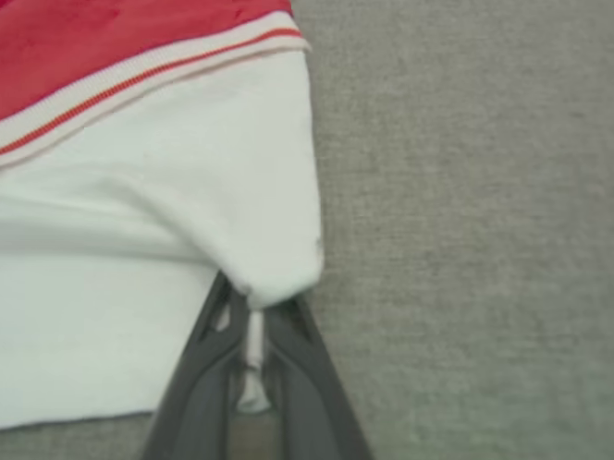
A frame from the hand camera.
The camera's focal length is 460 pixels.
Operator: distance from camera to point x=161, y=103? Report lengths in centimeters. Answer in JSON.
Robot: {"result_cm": 13.0}
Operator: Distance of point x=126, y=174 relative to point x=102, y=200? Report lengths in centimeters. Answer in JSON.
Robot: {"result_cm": 0.9}
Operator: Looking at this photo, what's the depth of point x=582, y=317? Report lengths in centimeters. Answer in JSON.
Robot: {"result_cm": 9.7}
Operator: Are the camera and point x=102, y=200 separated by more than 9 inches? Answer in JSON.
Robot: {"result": false}
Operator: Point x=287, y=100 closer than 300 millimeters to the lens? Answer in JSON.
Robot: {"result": true}
